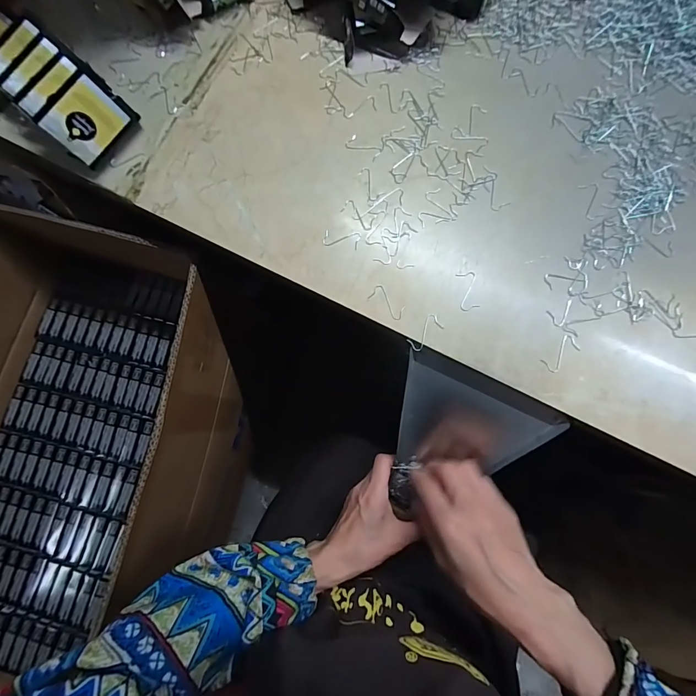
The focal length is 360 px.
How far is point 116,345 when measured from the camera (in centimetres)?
57.3

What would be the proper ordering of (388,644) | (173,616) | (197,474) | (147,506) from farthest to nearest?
(197,474), (147,506), (173,616), (388,644)

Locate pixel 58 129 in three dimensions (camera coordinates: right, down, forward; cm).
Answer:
(-26.4, -20.0, 33.3)

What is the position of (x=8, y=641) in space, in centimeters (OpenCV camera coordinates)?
(-47.0, 40.6, 50.4)

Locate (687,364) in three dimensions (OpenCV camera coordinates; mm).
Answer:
(282, 14, 302)

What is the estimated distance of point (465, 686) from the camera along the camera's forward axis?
0.724 feet

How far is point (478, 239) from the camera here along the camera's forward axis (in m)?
0.335

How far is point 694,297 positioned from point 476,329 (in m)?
0.184

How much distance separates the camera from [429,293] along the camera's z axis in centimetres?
32.8

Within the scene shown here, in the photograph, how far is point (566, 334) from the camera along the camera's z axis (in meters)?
0.314

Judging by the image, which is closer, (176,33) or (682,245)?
(682,245)

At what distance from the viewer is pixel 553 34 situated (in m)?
0.364

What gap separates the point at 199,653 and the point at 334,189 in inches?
16.17

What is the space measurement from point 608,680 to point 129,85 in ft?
2.171

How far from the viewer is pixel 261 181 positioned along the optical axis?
0.356 meters

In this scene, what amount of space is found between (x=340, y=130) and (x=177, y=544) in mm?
527

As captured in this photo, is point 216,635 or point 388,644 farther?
point 216,635

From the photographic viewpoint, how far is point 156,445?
14.50 inches

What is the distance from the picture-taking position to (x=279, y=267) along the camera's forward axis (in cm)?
33.8

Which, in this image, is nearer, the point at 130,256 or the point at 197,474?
the point at 197,474

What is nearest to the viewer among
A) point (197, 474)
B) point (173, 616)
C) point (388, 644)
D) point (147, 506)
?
point (388, 644)

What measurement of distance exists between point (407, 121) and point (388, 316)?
198 mm

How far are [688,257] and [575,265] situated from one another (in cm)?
9.4
